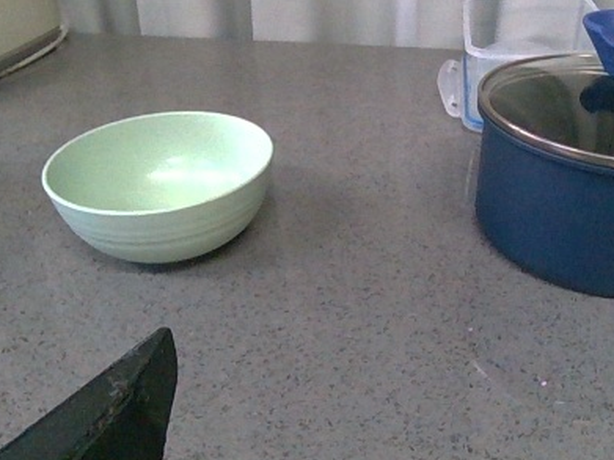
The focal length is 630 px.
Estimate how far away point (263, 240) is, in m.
0.407
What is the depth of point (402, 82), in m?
0.669
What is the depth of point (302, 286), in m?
0.366
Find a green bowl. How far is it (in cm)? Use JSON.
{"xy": [156, 189], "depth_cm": 43.7}
